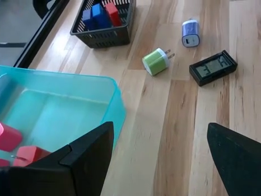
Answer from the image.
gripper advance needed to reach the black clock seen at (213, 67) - 18.1 centimeters
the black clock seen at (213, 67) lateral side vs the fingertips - right
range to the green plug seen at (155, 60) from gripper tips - 19.8 centimeters
